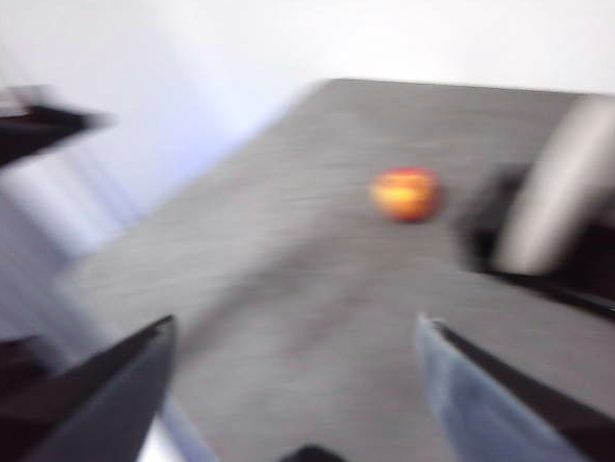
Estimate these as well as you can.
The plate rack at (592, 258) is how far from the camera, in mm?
505
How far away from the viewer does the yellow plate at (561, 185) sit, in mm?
379
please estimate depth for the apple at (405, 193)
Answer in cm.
61.5
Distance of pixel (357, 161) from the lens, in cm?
81.9
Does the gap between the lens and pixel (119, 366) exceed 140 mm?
no
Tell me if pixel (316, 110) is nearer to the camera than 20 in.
no
